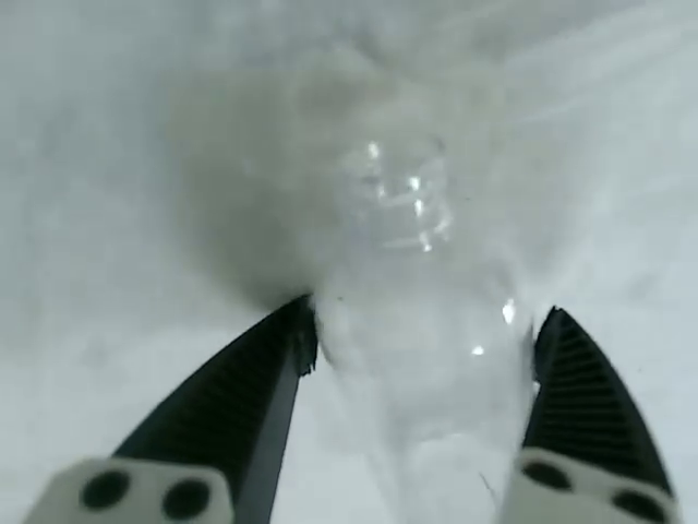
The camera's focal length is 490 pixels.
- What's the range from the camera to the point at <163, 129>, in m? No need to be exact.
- approximately 0.11 m
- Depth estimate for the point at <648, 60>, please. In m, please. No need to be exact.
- approximately 0.12 m
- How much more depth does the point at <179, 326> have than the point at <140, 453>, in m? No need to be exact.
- approximately 0.05 m
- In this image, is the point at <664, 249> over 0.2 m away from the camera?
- no
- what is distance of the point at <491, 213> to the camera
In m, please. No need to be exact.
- approximately 0.14 m
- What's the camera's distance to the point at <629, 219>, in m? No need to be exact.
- approximately 0.14 m
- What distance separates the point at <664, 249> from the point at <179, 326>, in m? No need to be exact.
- approximately 0.15 m
